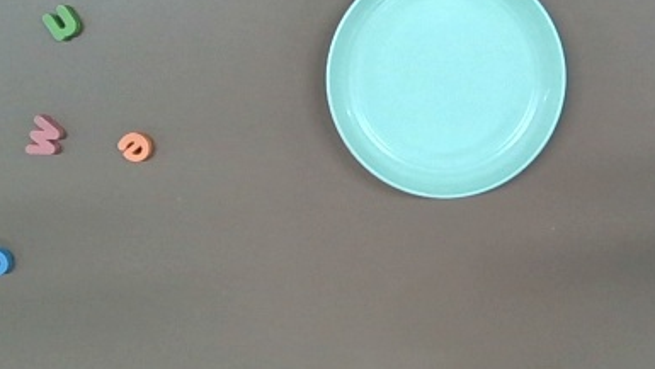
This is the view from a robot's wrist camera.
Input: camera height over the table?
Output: 56.9 cm.
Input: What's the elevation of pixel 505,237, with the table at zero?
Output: 0.0 cm.
